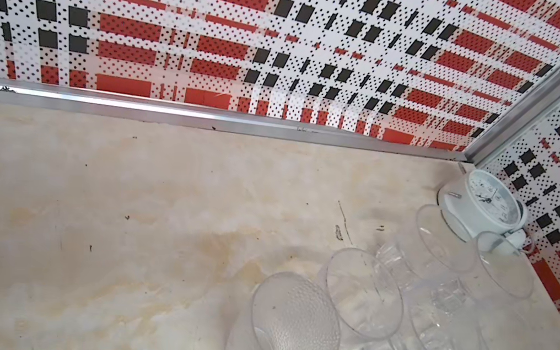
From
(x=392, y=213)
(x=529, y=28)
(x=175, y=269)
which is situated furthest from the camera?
(x=529, y=28)

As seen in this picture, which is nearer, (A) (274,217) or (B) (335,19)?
(A) (274,217)

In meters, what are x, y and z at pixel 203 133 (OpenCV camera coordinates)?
(-0.101, -0.049, 0.488)

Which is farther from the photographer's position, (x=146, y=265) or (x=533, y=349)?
(x=533, y=349)

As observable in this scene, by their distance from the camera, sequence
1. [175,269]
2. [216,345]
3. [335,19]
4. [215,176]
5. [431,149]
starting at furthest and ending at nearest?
[431,149] → [335,19] → [215,176] → [175,269] → [216,345]

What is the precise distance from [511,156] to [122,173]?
717 mm

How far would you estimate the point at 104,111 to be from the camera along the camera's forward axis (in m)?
0.445

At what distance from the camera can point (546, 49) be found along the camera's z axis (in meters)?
0.652

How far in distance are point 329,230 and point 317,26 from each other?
0.249 m

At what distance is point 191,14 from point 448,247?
0.462 meters

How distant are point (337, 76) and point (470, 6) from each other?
0.189m

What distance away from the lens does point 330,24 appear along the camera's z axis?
0.519m

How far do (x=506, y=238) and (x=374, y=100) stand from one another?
281mm

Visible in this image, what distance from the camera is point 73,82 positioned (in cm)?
46.8

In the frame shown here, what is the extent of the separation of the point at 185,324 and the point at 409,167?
464 millimetres

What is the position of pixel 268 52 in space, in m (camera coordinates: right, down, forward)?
(-0.019, -0.152, 0.528)

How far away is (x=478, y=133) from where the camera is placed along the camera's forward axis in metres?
0.773

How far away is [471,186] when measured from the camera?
615 millimetres

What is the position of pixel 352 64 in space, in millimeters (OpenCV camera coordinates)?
(104, -148, 584)

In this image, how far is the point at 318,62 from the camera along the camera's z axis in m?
0.566

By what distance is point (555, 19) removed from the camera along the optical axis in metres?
0.608

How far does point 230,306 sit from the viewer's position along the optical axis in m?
0.364

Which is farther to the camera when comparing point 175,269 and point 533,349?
point 533,349
